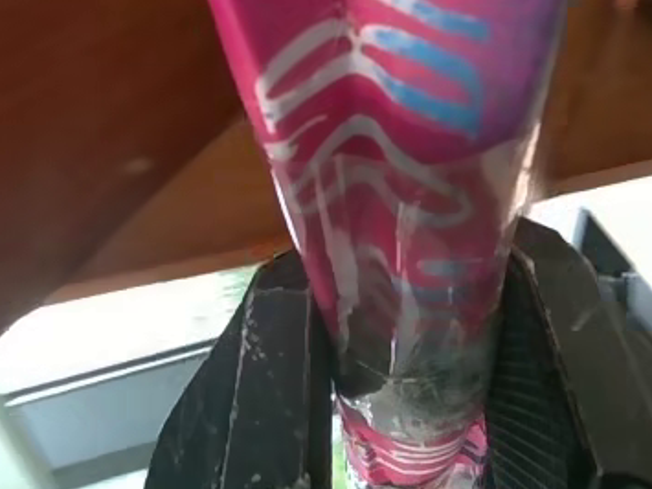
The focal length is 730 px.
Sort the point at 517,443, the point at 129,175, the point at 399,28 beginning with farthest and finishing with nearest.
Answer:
the point at 129,175, the point at 517,443, the point at 399,28

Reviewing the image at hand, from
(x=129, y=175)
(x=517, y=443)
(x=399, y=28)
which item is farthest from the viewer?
(x=129, y=175)

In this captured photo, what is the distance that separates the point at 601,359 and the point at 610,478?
1.1 centimetres

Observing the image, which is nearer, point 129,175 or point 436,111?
point 436,111

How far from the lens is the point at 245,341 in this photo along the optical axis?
69 millimetres

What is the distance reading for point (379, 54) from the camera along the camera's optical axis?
0.055 metres

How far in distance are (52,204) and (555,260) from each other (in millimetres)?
170

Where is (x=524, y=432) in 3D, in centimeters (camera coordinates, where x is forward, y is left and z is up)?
(7.2, -2.0, -1.9)

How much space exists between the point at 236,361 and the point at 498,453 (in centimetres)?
3.5

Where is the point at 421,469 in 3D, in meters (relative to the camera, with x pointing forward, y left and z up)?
(0.092, -0.012, -0.028)

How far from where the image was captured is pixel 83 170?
21.7cm

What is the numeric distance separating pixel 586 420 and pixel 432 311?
16mm

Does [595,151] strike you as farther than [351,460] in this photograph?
Yes

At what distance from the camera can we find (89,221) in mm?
228

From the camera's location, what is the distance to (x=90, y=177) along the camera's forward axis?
0.221 meters

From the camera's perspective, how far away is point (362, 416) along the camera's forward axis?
0.277 feet

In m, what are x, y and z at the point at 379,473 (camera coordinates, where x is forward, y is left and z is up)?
(0.095, -0.007, -0.030)

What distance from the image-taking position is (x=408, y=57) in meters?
0.055

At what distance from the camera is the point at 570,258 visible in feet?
0.249

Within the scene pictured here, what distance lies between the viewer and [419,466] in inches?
3.60

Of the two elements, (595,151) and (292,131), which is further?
(595,151)

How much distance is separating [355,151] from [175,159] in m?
0.208
